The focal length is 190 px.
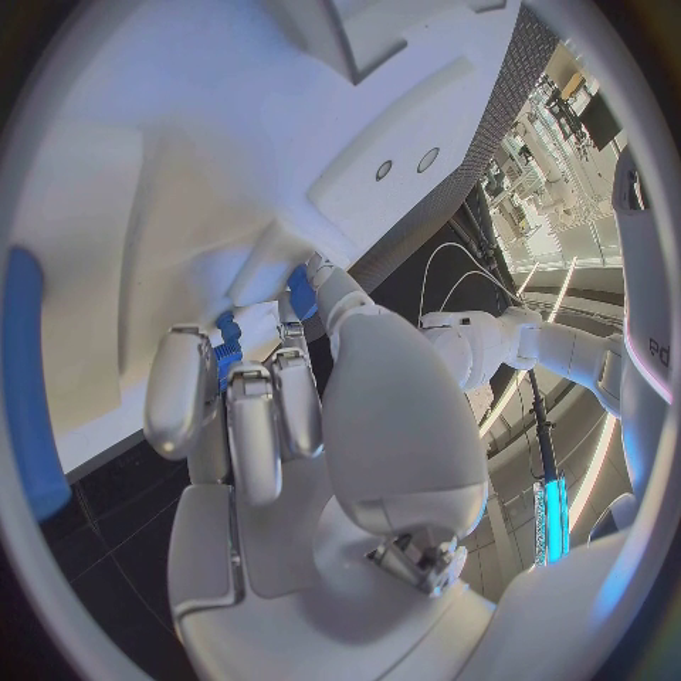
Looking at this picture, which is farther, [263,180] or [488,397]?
[488,397]

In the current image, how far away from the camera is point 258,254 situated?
3.66 inches

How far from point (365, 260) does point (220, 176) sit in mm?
238

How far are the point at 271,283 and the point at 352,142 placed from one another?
3.24 inches

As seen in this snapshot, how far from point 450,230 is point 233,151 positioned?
28.94 inches

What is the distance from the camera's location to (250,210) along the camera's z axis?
70 millimetres

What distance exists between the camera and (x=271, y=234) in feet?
0.29

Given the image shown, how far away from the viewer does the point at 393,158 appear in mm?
87

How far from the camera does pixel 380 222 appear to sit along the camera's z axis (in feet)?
0.54

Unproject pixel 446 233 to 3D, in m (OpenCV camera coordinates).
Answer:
(0.401, -0.306, 0.578)

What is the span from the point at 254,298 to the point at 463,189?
0.41 metres

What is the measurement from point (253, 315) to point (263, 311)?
1.1 centimetres

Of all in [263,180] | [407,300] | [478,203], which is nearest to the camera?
[263,180]

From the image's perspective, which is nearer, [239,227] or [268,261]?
[239,227]

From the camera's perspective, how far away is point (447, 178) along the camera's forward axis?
188 mm

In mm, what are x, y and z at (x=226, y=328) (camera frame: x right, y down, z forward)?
(-74, -6, 118)

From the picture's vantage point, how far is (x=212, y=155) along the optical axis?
4.0 cm

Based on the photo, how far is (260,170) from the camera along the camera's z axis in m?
0.06

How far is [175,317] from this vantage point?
0.08 m

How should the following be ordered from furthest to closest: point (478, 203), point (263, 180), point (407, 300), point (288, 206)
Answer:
point (407, 300) → point (478, 203) → point (288, 206) → point (263, 180)

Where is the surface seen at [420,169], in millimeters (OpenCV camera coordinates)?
(66, -104, 115)

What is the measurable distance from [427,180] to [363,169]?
108mm

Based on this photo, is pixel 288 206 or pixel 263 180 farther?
pixel 288 206
